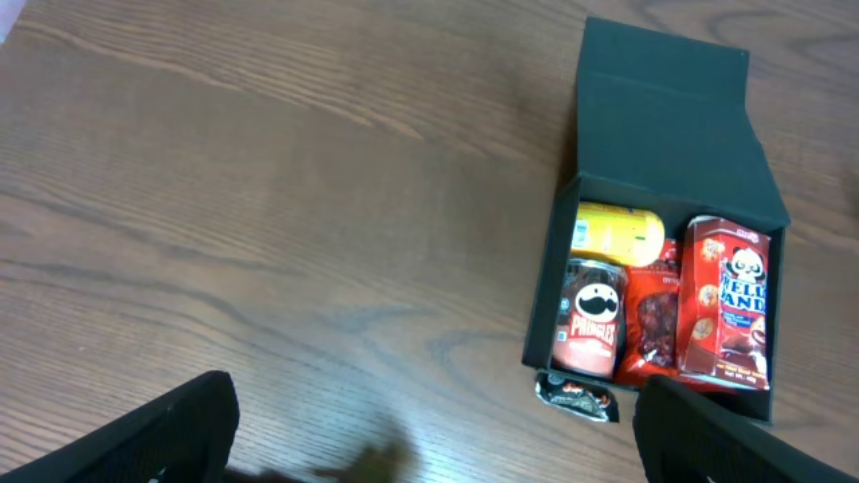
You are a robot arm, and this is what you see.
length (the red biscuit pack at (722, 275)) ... 0.15m
